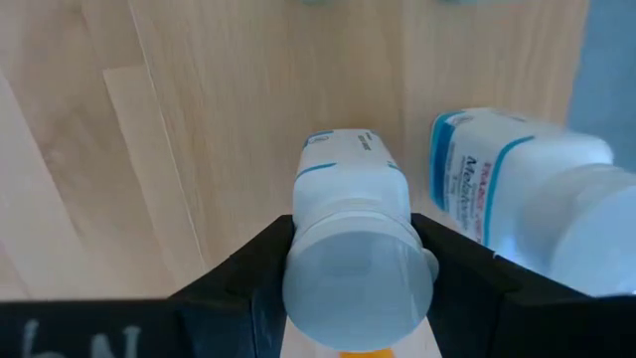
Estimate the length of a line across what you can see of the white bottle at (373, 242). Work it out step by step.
True size ~ 3.2 cm
Edges: (296, 233), (422, 248)
Size in pixels = sqrt((422 - 296)**2 + (248 - 233)**2) = 127 px
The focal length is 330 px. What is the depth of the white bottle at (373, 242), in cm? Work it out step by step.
Depth = focal length * true size / size in pixels = 330 * 3.2 / 127 = 8.3 cm
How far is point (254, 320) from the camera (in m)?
0.064
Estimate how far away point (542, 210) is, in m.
0.093
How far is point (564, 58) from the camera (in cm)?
15.3
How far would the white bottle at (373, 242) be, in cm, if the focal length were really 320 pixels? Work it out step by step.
Depth = focal length * true size / size in pixels = 320 * 3.2 / 127 = 8.1 cm
